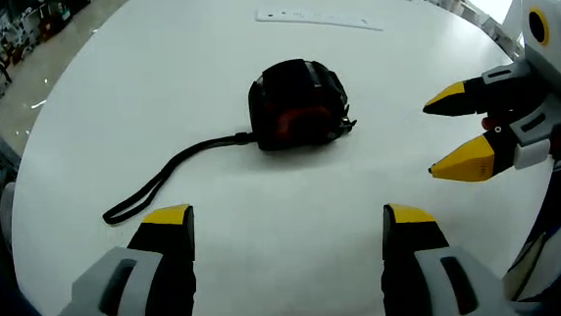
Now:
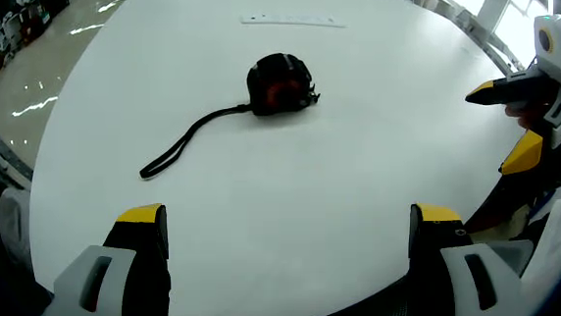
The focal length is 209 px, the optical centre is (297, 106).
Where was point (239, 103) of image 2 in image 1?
[239, 131]
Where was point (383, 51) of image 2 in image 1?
[426, 61]
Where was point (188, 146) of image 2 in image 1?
[164, 188]
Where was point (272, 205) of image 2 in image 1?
[276, 285]
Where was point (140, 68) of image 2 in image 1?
[127, 73]
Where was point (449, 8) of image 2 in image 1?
[475, 16]
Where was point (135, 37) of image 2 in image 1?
[131, 36]
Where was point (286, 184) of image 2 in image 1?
[300, 257]
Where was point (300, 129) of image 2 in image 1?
[326, 172]
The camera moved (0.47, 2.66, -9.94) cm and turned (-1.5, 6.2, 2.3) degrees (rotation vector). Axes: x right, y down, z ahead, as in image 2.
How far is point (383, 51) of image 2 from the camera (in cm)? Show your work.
Match in image 1: (426, 61)
Lens distortion: too large to triangulate
Estimated depth ≈ 53.2 cm
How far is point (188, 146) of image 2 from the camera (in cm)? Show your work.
Match in image 1: (164, 188)
Lens distortion: too large to triangulate
Estimated depth ≈ 24.8 cm
